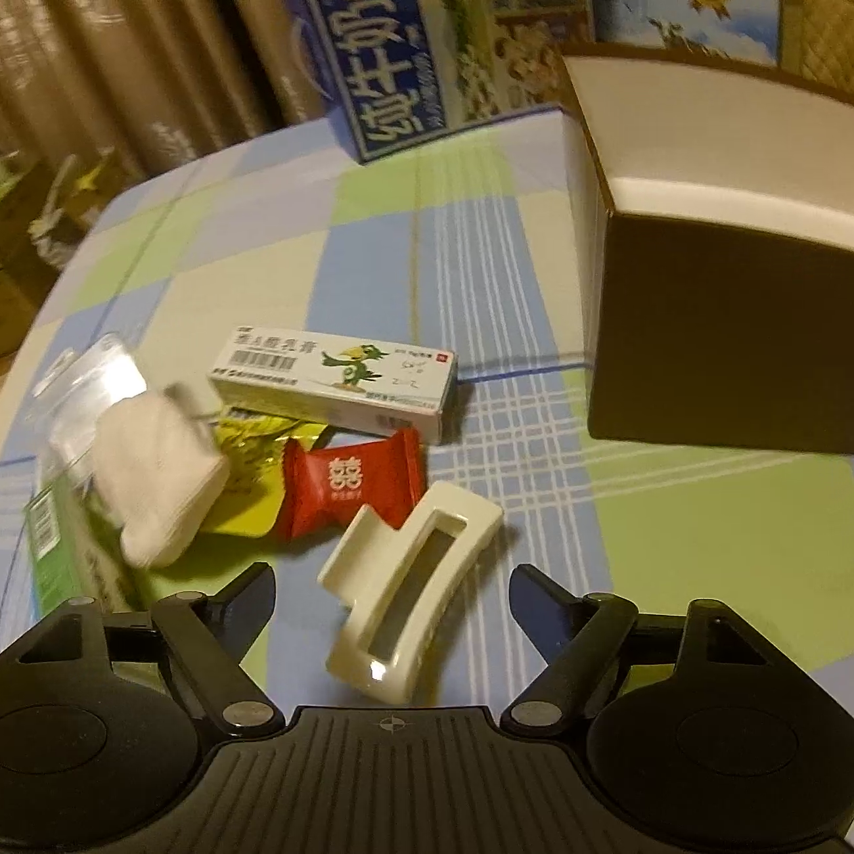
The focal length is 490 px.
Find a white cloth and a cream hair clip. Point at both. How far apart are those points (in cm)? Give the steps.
White cloth: at (163, 473), depth ≈ 19.1 cm
Cream hair clip: at (426, 545), depth ≈ 18.9 cm
Offset in the image plane ≈ 11.3 cm
Depth offset = 19.1 − 18.9 = 0.2 cm
Total distance = √(offset in the image plane² + depth offset²) = √(11.3² + 0.2²) = 11.3 cm
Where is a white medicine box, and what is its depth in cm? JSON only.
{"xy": [334, 381], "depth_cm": 22.9}
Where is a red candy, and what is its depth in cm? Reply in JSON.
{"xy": [350, 483], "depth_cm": 20.7}
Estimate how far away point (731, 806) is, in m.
0.033
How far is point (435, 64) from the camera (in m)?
0.337
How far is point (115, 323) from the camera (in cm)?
36.5
